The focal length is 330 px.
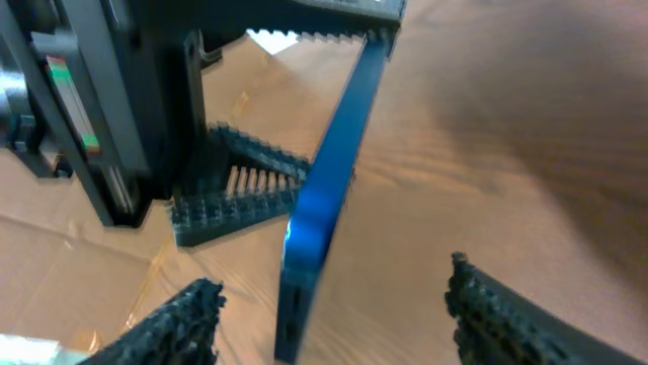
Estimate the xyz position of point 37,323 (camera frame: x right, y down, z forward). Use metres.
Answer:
(-0.546, 0.276, 0.628)

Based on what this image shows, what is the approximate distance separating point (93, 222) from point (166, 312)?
0.74 meters

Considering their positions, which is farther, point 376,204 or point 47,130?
point 376,204

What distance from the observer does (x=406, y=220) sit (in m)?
0.31

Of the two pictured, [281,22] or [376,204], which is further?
[376,204]

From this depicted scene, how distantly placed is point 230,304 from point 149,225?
384mm

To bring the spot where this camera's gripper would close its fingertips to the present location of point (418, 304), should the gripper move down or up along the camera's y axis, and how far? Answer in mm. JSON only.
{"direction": "down", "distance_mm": 66}

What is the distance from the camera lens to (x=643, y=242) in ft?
0.61

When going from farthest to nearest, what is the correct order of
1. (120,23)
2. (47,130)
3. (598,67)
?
(598,67), (47,130), (120,23)

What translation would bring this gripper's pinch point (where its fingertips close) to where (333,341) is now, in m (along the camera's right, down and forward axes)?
(0.012, 0.117, 0.215)

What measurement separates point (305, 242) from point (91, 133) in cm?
7.3

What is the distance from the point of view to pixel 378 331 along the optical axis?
0.28 m

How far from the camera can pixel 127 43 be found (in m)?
0.07

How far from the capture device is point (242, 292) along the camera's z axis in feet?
1.49

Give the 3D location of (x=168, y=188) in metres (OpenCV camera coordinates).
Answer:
(-0.065, 0.003, 0.140)

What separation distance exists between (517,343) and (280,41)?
34.69 inches

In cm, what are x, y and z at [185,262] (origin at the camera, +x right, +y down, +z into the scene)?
(-26.4, 15.9, 63.9)

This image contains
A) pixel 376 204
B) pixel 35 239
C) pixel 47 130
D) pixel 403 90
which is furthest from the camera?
pixel 35 239

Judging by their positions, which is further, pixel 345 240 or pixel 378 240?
pixel 345 240

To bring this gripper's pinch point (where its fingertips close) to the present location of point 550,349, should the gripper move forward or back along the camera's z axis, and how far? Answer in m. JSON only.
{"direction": "back", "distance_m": 0.037}

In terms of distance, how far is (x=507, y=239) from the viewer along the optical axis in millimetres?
239

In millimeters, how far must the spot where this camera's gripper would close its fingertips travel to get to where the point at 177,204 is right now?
73

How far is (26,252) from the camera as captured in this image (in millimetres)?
608

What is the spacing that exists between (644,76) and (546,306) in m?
0.17

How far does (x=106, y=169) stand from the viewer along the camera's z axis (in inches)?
4.24

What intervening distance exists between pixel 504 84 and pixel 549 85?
39 mm

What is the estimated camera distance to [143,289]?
737 mm
